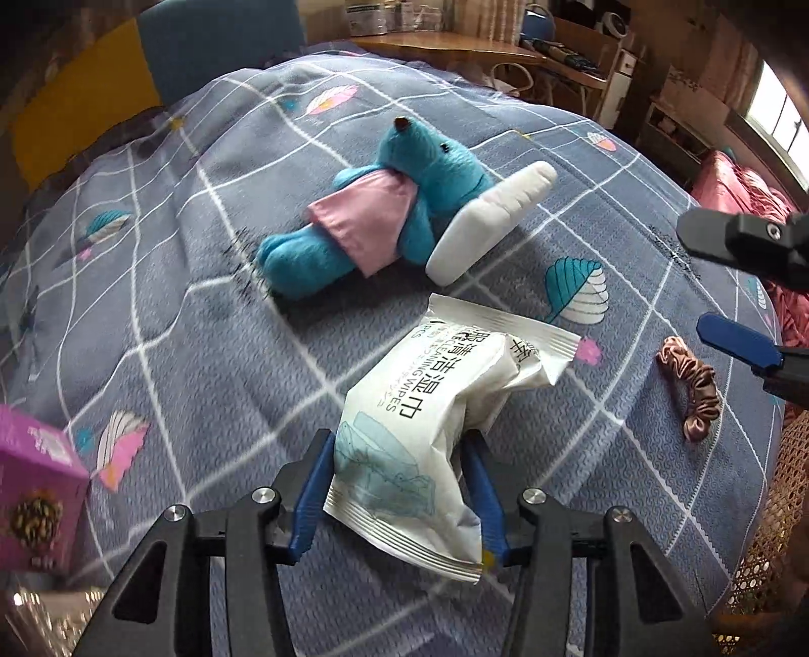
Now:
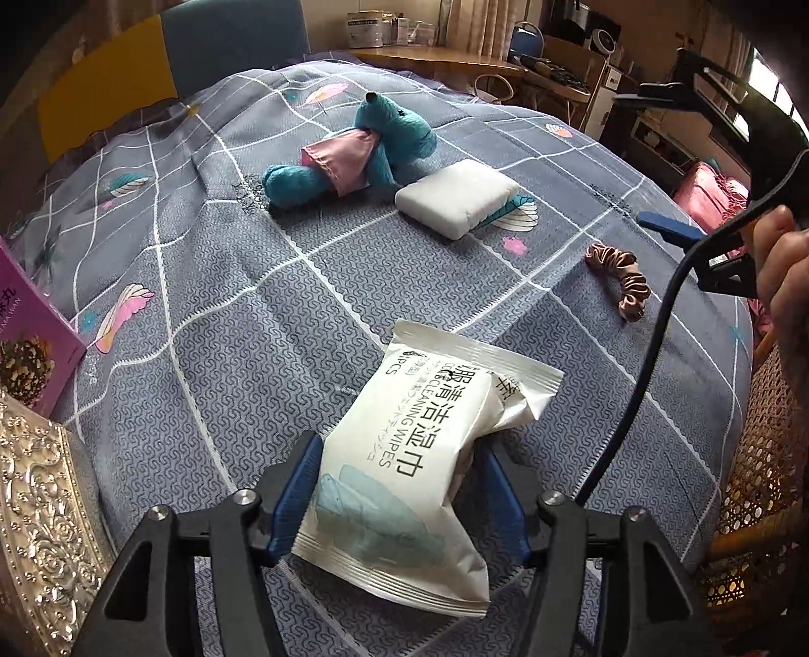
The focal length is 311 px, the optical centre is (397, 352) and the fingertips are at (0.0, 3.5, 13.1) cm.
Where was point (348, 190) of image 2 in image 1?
[376, 270]
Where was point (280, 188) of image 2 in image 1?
[285, 277]
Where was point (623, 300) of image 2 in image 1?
[691, 421]
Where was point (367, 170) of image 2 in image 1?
[401, 238]
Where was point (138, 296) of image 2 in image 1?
[131, 432]
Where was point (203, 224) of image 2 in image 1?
[189, 330]
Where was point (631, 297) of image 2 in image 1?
[700, 422]
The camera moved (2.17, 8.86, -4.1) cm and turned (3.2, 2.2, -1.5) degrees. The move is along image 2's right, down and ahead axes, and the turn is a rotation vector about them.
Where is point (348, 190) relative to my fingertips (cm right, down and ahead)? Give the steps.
In image 1: (376, 270)
Lens distortion: too large to triangulate
Depth ≈ 21.8 cm
Right of the camera ≈ -3.9 cm
Down from the camera ≈ -12.7 cm
Offset = (right, down, depth) - fingertips = (-3.9, -12.7, 21.8) - (0.0, 3.5, 13.1) = (-3.9, -16.2, 8.7) cm
Is that point where the fingertips would close? no
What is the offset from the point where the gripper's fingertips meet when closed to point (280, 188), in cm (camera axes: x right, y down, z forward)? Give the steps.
In image 1: (285, 277)
Lens distortion: too large to triangulate
Depth ≈ 19.8 cm
Right of the camera ≈ -8.7 cm
Down from the camera ≈ -12.3 cm
Offset = (right, down, depth) - fingertips = (-8.7, -12.3, 19.8) - (0.0, 3.5, 13.1) = (-8.7, -15.8, 6.7) cm
Is that point where the fingertips would close? no
